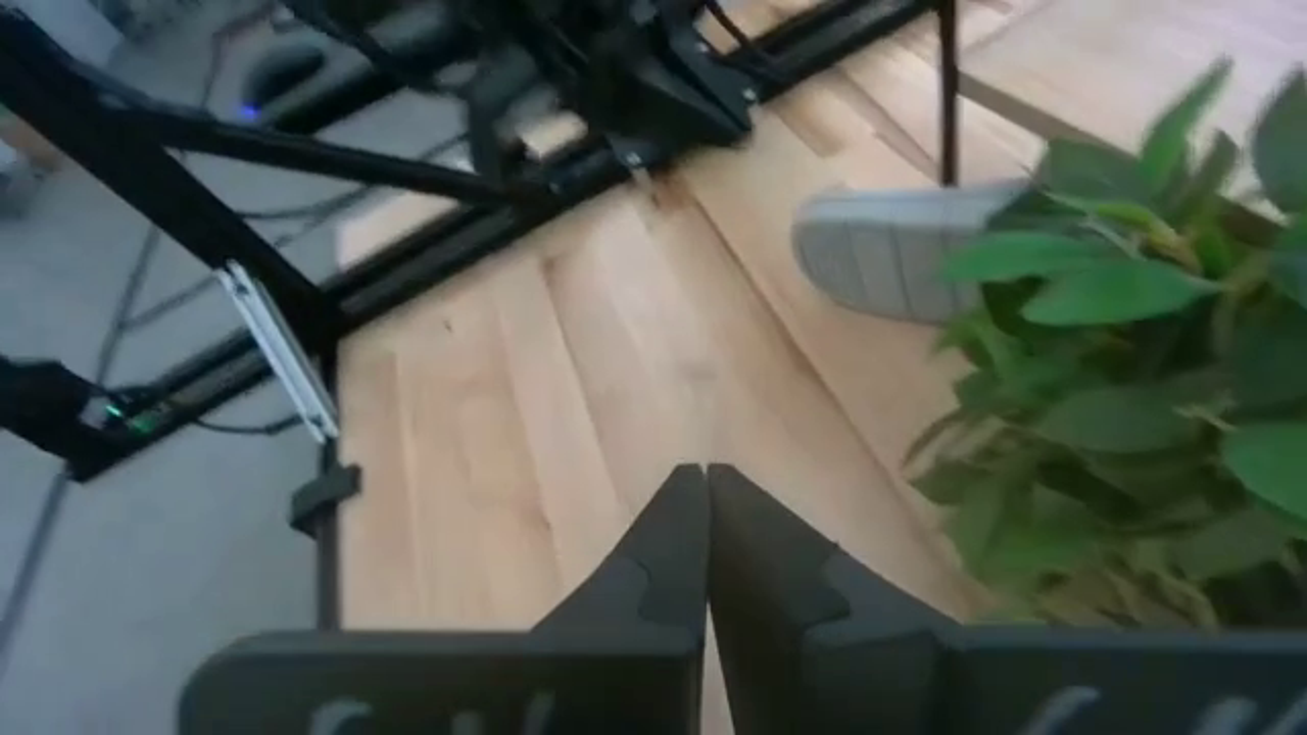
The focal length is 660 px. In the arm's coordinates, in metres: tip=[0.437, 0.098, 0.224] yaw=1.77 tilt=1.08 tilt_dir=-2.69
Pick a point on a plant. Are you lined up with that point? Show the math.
Plant: pixel (1114, 476)
Where the gripper would land if it went straight down: (900, 730)
Error right in the picture ≈ 0.078 m
Error up in the picture ≈ 0.030 m
Picture right, in the arm's axes = (cos(yaw), sin(yaw)) = (cos(1.77), sin(1.77)) = (-0.198, 0.980)
Picture up, in the arm's axes = (-sin(yaw), cos(yaw)) = (-0.980, -0.198)
Move = error right × picture right + error up × picture up = 0.078 × (-0.198, 0.980) + 0.030 × (-0.980, -0.198) = (-0.045, 0.070) m
Goal = tip + move = (0.437, 0.098) + (-0.045, 0.070) = (0.392, 0.168) m
Distance to move = √((-0.045)² + 0.070²) = 0.083 m
Lined up (within 0.02 m)? 0.083 ≥ 0.02, so no
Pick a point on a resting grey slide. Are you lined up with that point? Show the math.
Resting grey slide: pixel (879, 237)
Where the gripper would land if it went straight down: (900, 730)
Error right in the picture ≈ 0.045 m, ignoring height (the point only appears left of the landing spot because of the viewpoint)
Error up in the picture ≈ 0.210 m
Picture right, in the arm's axes = (cos(yaw), sin(yaw)) = (cos(1.77), sin(1.77)) = (-0.198, 0.980)
Picture up, in the arm's axes = (-sin(yaw), cos(yaw)) = (-0.980, -0.198)
Move = error right × picture right + error up × picture up = 0.045 × (-0.198, 0.980) + 0.210 × (-0.980, -0.198) = (-0.215, 0.003) m
Goal = tip + move = (0.437, 0.098) + (-0.215, 0.003) = (0.222, 0.101) m
Distance to move = √((-0.215)² + 0.003²) = 0.215 m
Lined up (within 0.02 m)? 0.215 ≥ 0.02, so no
